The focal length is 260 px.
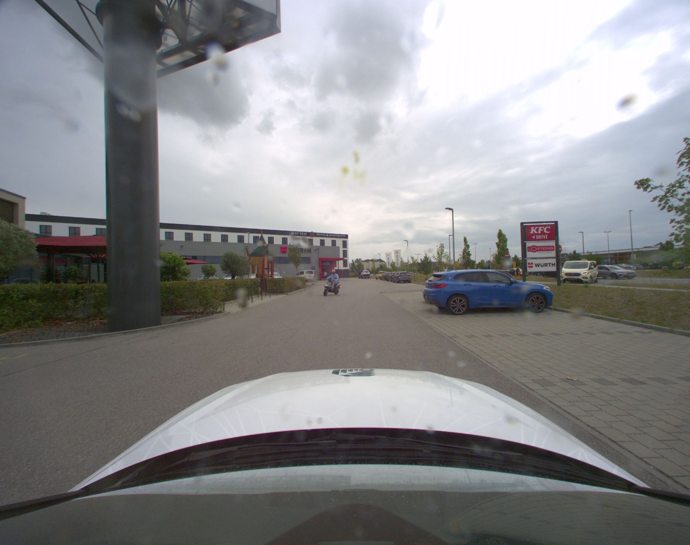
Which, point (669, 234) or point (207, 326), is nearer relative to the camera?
point (207, 326)

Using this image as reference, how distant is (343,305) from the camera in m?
11.5

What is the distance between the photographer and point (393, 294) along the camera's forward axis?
16734mm

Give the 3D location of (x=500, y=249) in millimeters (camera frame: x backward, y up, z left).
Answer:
(-35782, 2979, -20909)

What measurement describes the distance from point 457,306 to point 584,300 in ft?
33.8

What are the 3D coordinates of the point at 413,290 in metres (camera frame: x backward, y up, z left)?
(-19.11, -1.42, -4.70)

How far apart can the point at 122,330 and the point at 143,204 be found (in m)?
3.58

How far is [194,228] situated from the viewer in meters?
65.7

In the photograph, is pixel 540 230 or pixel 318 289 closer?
pixel 540 230

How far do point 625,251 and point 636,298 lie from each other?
9566 centimetres

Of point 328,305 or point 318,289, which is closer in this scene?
point 328,305

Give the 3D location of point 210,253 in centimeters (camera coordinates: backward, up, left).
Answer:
(-4112, 270, 2216)

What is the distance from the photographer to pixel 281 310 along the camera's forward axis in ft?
33.0

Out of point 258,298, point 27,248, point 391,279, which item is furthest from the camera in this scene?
point 391,279

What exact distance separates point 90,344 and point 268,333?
12.0 feet

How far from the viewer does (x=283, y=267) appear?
46.9m

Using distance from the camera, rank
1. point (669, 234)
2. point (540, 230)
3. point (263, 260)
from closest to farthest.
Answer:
point (669, 234), point (540, 230), point (263, 260)

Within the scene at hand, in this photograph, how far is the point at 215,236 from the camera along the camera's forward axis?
2675 inches

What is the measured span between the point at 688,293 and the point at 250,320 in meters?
18.5

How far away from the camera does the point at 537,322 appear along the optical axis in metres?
7.21

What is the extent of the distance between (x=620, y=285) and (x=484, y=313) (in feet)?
54.5

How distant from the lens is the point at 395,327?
685 cm

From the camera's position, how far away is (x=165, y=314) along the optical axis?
8.87 meters
